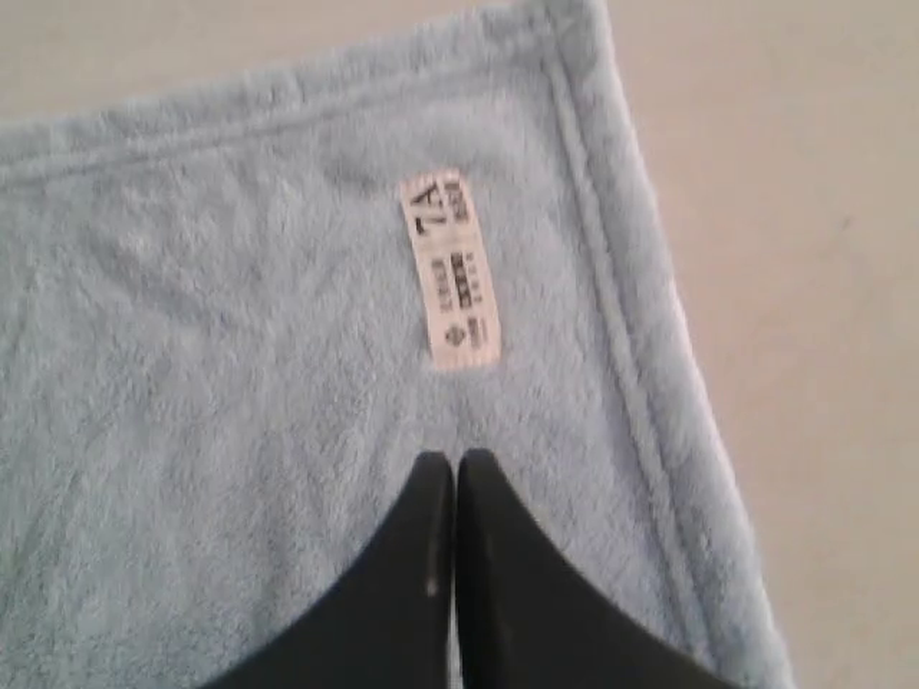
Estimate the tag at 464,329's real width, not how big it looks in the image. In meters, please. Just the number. 0.020
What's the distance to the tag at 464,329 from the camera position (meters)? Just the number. 0.200
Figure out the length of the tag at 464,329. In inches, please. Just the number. 2.4
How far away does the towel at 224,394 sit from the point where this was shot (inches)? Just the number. 7.9
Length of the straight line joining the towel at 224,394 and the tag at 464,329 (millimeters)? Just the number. 70
